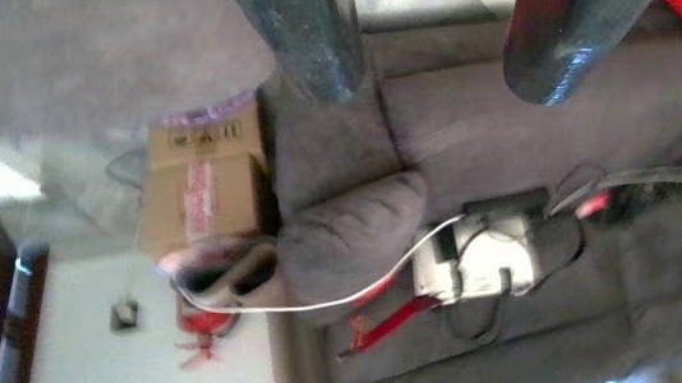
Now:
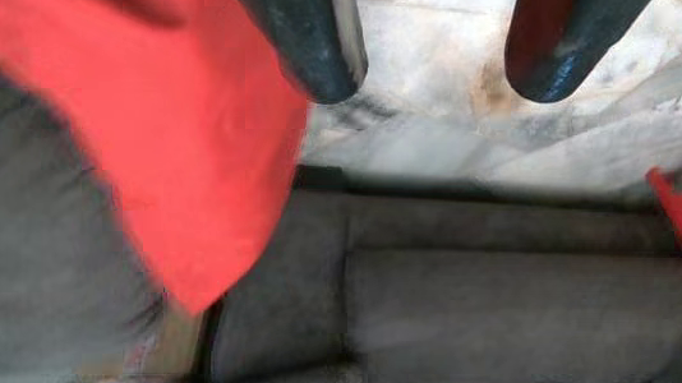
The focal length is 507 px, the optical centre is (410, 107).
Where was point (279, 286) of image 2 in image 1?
[324, 121]
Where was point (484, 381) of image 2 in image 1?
[532, 170]
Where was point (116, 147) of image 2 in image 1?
out of view
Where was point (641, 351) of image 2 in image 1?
[665, 116]
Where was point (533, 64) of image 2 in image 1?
on the gripper
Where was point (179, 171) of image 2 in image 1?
out of view
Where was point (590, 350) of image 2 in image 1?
[622, 122]
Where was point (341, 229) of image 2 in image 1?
[368, 63]
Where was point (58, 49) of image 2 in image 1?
out of view
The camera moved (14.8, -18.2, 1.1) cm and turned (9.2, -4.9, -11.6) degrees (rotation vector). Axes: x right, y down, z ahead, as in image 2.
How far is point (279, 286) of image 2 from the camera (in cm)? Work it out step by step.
In image 1: (324, 121)
Lens distortion: small
With the camera's turn undone = (324, 121) rotated by (-9.2, 4.9, 11.6) degrees = (358, 189)
Shift in y = 189 - 286 = -97 px
Pixels from centre = 189 - 107 = 82 px
Depth = (focal length × move down - pixels from centre × move ahead) / shift = (507 × (-18.2) - 82 × 1.1) / (-97) = (-9227.4 - 90.2) / (-97) = -9317.6 / (-97) = 96.1 cm
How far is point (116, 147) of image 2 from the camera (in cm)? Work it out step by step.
In image 1: out of view, so can't triangulate
Estimated depth ≈ 24.2 cm
